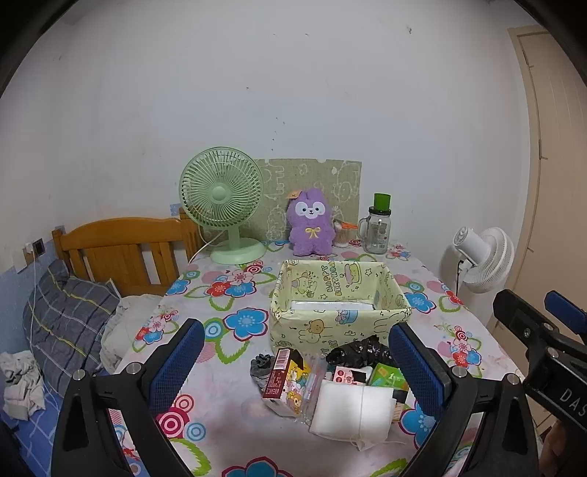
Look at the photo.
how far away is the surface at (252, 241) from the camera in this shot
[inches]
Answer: Roughly 28.1 inches.
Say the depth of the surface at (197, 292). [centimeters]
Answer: The surface at (197, 292) sits about 48.6 centimeters away.
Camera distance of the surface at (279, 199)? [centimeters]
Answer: Around 73.9 centimeters.
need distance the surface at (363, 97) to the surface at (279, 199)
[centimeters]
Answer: About 46.9 centimeters, straight-line.
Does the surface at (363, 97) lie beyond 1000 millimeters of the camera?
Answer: No
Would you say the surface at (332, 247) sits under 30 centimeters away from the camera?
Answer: No
